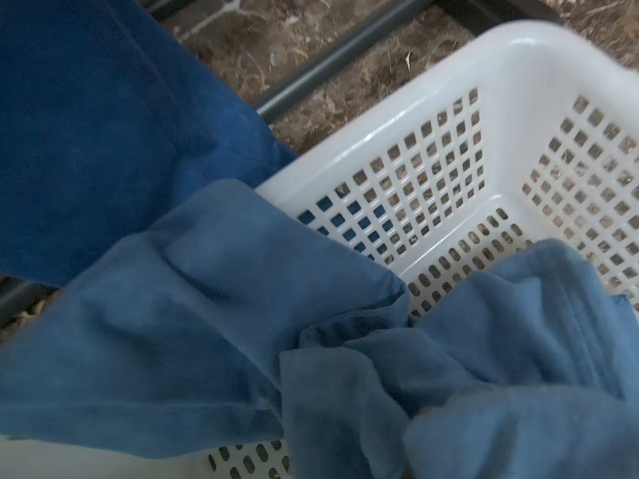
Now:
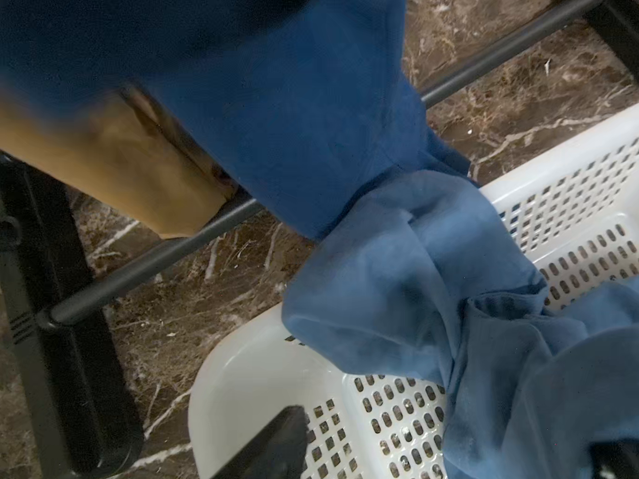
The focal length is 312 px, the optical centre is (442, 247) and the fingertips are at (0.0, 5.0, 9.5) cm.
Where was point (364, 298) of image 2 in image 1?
[87, 361]
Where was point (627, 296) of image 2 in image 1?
[485, 284]
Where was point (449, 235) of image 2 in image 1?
[218, 254]
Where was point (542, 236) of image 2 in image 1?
[405, 237]
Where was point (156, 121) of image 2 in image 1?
out of view
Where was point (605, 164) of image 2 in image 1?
[434, 138]
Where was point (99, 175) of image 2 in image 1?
out of view
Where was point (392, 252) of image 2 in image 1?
[128, 289]
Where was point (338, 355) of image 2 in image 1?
[124, 442]
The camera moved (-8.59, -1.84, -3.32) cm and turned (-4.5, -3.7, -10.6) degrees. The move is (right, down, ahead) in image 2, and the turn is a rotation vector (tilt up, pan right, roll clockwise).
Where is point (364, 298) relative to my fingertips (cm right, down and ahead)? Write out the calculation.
In image 1: (87, 361)
Lens distortion: small
Corrected for the turn = (87, 361) rotated by (4.5, 3.7, 10.6) degrees = (124, 268)
Parallax in x = 124 - 364 = -240 px
Pixels from centre = 124 - 442 = -318 px
Depth = (focal length × move right - pixels from centre × move ahead) / parallax = (312 × (-8.59) - (-318) × (-3.32)) / (-240) = (-2680.08 - 1055.76) / (-240) = -3735.84 / (-240) = 15.6 cm
Right of the camera ≈ -3.9 cm
Down from the camera ≈ 2.4 cm
From the fingertips = (right, down, depth) - fingertips = (-3.9, 2.4, 15.6) - (0.0, 5.0, 9.5) = (-3.9, -2.6, 6.1) cm
Between the fingers? no
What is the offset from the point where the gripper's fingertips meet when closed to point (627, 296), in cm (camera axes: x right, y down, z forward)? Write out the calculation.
In image 1: (485, 284)
Lens distortion: small
Corrected for the turn = (485, 284) rotated by (4.5, 3.7, 10.6) degrees = (500, 269)
Parallax in x = 500 - 627 = -127 px
Pixels from centre = 500 - 442 = 58 px
Depth = (focal length × move right - pixels from centre × move ahead) / parallax = (312 × (-8.59) - 58 × (-3.32)) / (-127) = (-2680.08 - (-192.56)) / (-127) = -2487.52 / (-127) = 19.6 cm
Right of the camera ≈ 11.6 cm
Down from the camera ≈ 2.9 cm
From the fingertips = (right, down, depth) - fingertips = (11.6, 2.9, 19.6) - (0.0, 5.0, 9.5) = (11.6, -2.1, 10.1) cm
Between the fingers? no
